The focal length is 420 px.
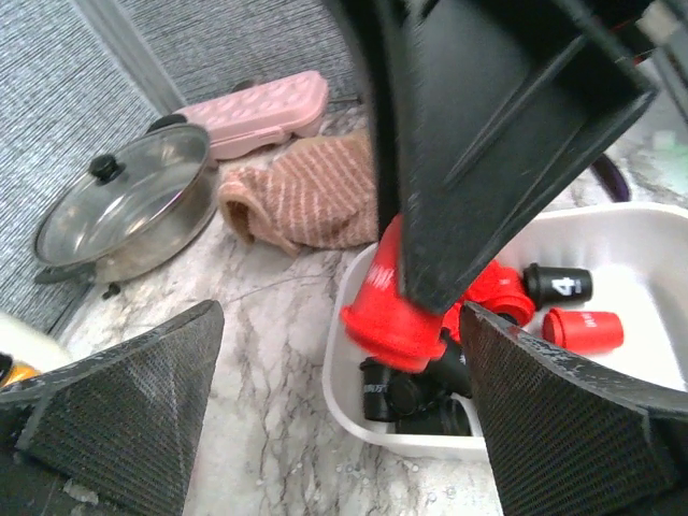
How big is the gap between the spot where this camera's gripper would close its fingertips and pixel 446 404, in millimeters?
158

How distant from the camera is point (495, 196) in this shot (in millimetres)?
120

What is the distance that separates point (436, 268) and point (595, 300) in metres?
0.251

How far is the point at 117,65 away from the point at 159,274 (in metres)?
0.430

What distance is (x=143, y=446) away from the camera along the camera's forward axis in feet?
0.307

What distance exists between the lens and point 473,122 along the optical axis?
0.376ft

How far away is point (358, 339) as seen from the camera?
0.134 m

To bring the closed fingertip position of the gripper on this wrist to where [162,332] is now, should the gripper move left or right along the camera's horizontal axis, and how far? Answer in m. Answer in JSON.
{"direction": "left", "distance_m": 0.041}

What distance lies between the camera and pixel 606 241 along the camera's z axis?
0.303m

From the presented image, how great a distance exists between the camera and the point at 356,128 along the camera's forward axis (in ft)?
1.957

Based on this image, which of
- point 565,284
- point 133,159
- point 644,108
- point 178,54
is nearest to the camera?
point 644,108

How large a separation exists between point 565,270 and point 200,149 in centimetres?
50.3

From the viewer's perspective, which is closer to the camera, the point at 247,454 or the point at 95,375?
the point at 95,375

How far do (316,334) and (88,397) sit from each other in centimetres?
31.6

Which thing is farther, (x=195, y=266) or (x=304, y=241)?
(x=195, y=266)

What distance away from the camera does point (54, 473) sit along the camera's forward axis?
2.60 inches

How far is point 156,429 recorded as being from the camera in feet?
0.326

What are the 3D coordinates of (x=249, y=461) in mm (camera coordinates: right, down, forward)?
(-74, 159, 329)

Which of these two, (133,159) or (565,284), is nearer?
(565,284)

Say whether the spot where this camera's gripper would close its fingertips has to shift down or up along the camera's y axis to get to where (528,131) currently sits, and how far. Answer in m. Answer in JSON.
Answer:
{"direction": "up", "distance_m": 0.054}

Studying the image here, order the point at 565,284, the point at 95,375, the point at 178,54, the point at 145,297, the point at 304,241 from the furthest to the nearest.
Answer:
1. the point at 178,54
2. the point at 145,297
3. the point at 304,241
4. the point at 565,284
5. the point at 95,375

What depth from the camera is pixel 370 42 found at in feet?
0.448

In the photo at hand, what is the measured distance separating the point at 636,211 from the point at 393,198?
8.57 inches

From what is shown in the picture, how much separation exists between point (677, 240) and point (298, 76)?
21.13 inches

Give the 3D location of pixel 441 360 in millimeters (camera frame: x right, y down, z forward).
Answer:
(60, 63, 261)

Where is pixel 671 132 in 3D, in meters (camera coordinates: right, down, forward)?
(0.309, -0.119, 0.392)

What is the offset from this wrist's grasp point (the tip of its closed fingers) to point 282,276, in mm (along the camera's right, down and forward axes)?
(-60, 1, 304)
